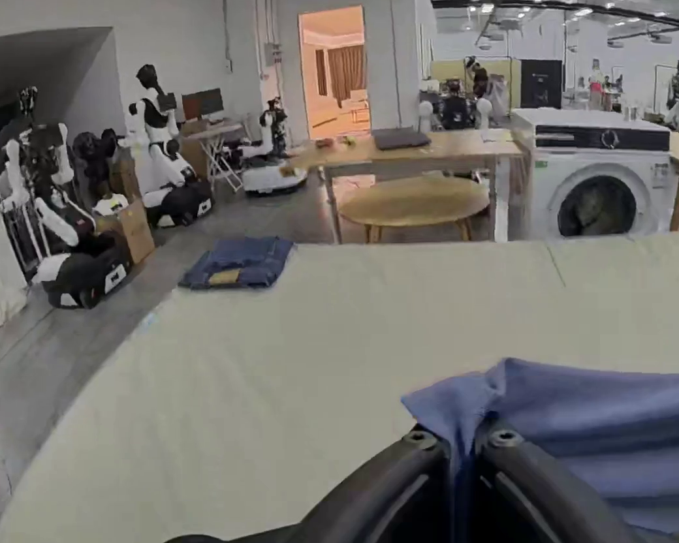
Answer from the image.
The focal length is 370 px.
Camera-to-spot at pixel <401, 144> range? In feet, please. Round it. It's about 5 ft away.
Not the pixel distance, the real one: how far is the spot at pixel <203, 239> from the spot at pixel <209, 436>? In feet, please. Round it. Close to 9 ft.
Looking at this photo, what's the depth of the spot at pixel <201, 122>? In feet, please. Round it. I'd estimate 15 ft.
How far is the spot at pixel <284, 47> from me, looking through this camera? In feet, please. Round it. Depth: 18 ft.
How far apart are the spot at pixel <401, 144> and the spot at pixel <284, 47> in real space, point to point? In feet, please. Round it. Around 18 ft, point to point.
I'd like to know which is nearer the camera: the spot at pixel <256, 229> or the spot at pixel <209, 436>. Closer: the spot at pixel <209, 436>
